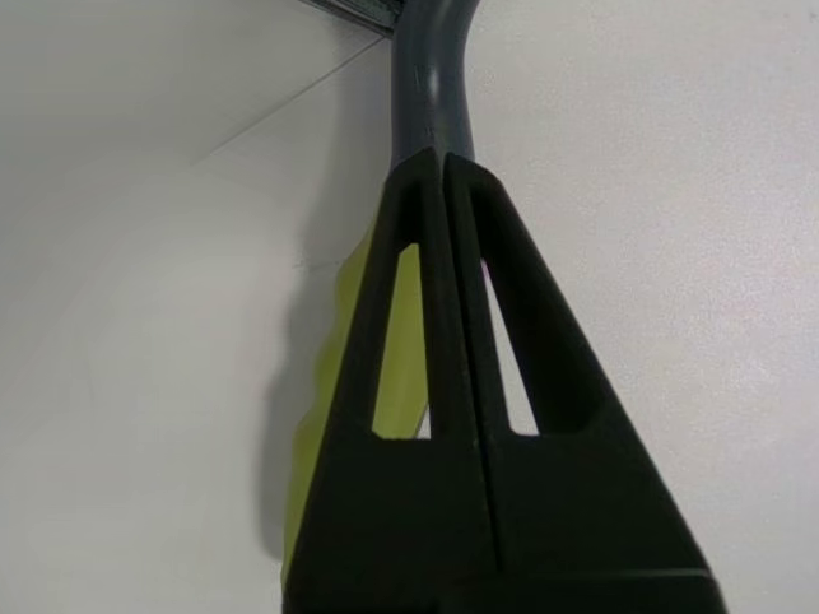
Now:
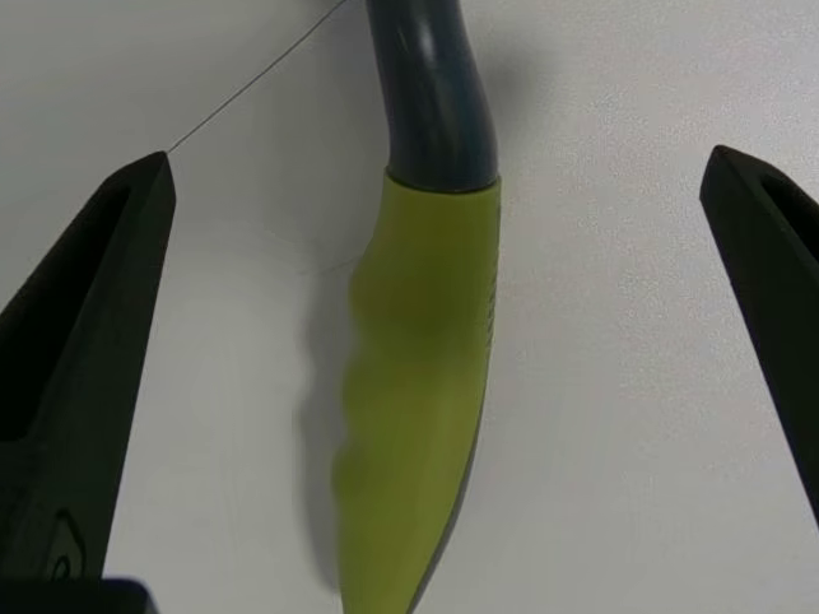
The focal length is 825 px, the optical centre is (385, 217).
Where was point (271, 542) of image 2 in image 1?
[225, 503]
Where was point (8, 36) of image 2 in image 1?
[83, 32]
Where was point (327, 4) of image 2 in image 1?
[355, 48]
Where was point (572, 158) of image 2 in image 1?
[530, 205]
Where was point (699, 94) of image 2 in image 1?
[638, 170]
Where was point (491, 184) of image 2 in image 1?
moved
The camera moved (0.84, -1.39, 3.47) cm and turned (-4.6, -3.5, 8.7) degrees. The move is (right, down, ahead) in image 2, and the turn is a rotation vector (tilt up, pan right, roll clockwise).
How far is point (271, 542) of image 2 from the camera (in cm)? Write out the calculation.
In image 1: (225, 503)
Lens distortion: small
Corrected for the turn = (225, 503) rotated by (4.6, 3.5, -8.7) degrees = (318, 445)
Shift in y = 445 - 542 = -97 px
Pixels from centre = 445 - 217 = 228 px
Depth = (focal length · move down - pixels from centre · move ahead) / shift = (825 · (-1.39) - 228 · 3.47) / (-97) = (-1146.75 - 791.16) / (-97) = -1937.91 / (-97) = 20.0 cm
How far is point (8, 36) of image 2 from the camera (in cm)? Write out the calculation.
In image 1: (83, 32)
Lens distortion: small
Corrected for the turn = (83, 32) rotated by (4.6, 3.5, -8.7) degrees = (104, 10)
Shift in x = 104 - 8 = 96 px
Pixels from centre = 104 - 385 = -281 px
Depth = (focal length · move right - pixels from centre · move ahead) / shift = (825 · 0.84 - (-281) · 3.47) / 96 = (693 - (-975.07)) / 96 = 1668.07 / 96 = 17.4 cm
